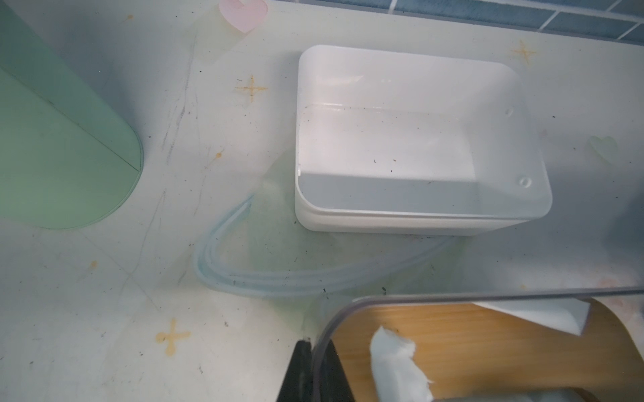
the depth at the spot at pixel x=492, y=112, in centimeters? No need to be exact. ~21 cm
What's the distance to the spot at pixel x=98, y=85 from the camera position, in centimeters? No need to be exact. ~21 cm
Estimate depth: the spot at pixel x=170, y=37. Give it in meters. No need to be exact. ~0.24 m
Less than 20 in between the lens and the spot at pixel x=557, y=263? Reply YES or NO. YES
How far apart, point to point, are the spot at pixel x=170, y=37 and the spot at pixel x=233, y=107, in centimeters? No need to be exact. ~10 cm
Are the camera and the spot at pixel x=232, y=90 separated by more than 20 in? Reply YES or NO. NO
